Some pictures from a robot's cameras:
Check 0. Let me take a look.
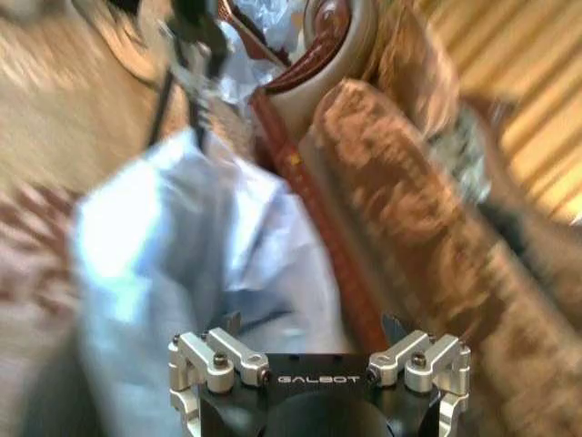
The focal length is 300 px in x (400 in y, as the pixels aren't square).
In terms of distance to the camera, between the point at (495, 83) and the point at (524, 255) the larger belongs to the point at (495, 83).
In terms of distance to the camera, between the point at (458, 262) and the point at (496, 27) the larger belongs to the point at (496, 27).
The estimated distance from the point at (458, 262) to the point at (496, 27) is 1.987m.
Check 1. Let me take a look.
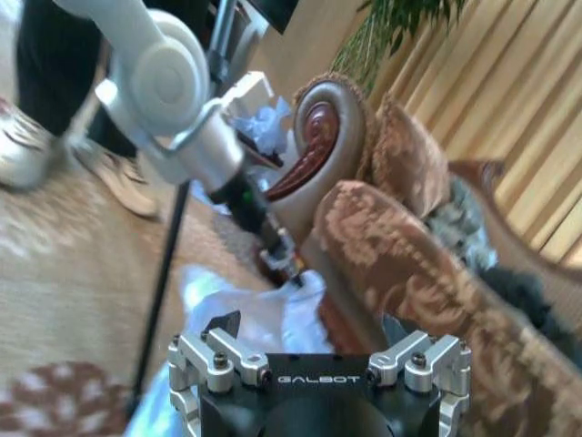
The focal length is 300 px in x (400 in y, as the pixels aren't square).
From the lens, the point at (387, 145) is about 0.951m away.
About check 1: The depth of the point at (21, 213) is 0.607m.
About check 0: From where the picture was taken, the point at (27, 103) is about 0.550m away.
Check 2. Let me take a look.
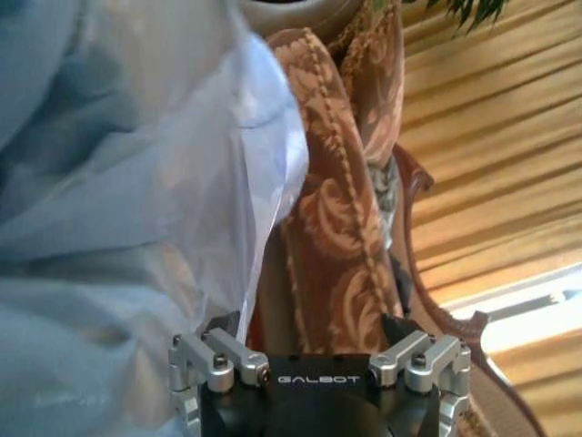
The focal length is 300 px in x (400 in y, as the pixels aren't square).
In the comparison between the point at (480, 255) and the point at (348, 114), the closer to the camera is the point at (348, 114).
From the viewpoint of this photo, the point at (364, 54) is 0.789m away.
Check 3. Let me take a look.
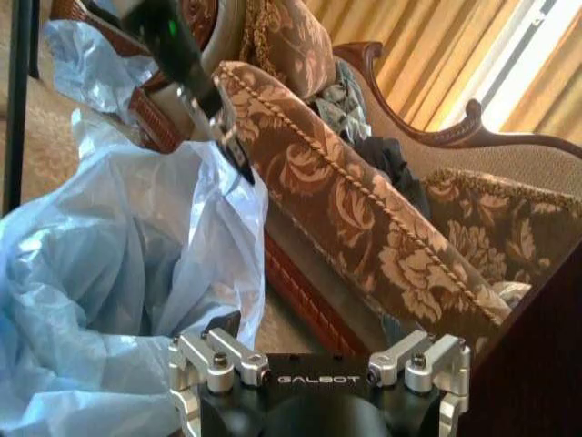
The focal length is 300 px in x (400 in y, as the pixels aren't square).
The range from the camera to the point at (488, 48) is 1.930m.
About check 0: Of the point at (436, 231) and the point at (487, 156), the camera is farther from the point at (487, 156).
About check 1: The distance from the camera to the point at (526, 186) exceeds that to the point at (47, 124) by 1.171m.
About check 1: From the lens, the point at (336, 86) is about 1.052m away.
